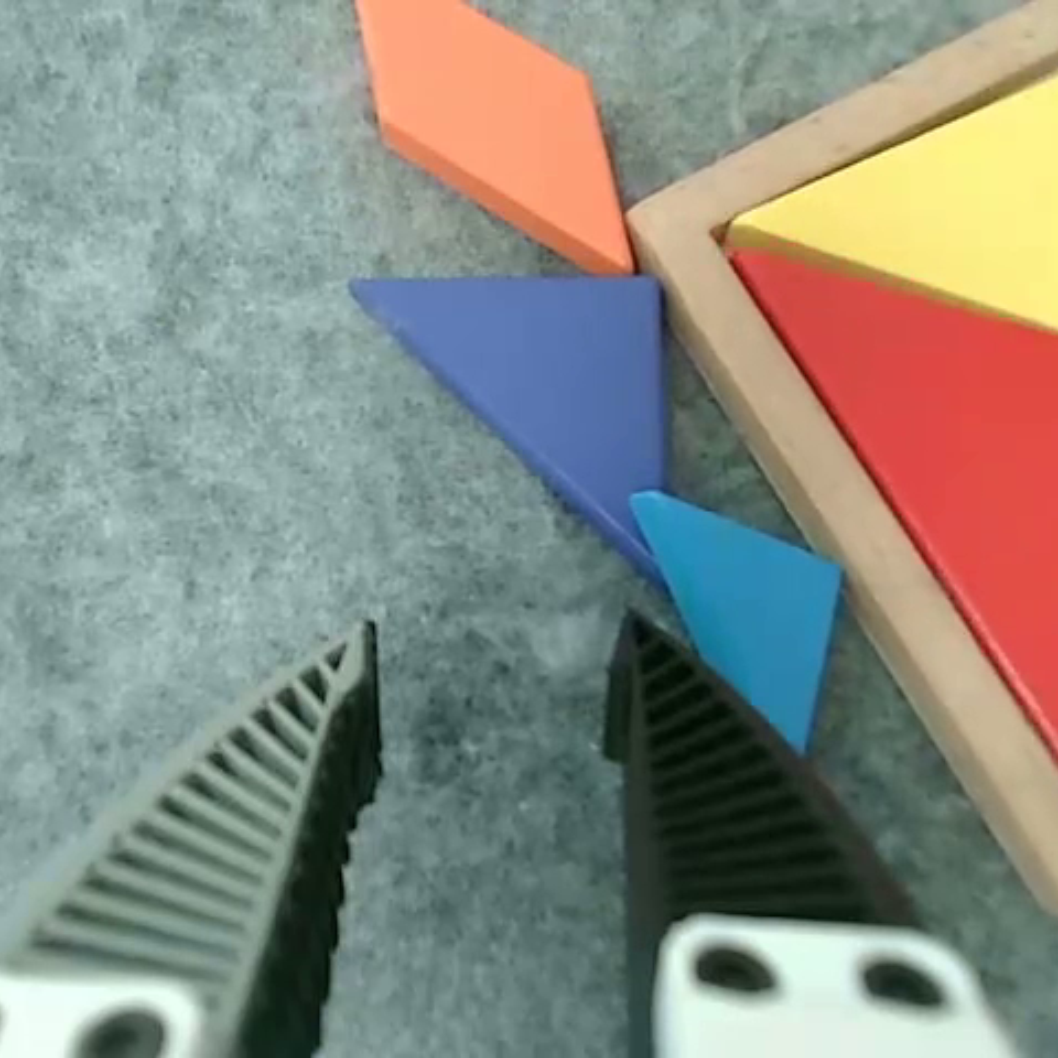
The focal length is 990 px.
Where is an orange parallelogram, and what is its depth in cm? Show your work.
Position in the image: (499, 122)
Endpoints: (460, 191), (548, 51)
Apparent size = √((548 - 460)² + (191 - 51)²) = 165 px
Real size ≈ 2.7 cm
Depth = focal length · real size / apparent size = 990 · 2.7 / 165 = 16.2 cm
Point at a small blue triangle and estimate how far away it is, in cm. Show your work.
Position in the image: (741, 607)
Endpoints: (650, 492), (823, 665)
Apparent size = √((823 - 650)² + (665 - 492)²) = 245 px
Real size ≈ 3.4 cm
Depth = focal length · real size / apparent size = 990 · 3.4 / 245 = 13.7 cm
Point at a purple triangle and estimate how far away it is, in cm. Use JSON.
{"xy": [543, 386], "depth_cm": 14.6}
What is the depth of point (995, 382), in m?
0.145
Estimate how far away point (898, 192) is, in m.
0.151
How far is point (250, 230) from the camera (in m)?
0.161
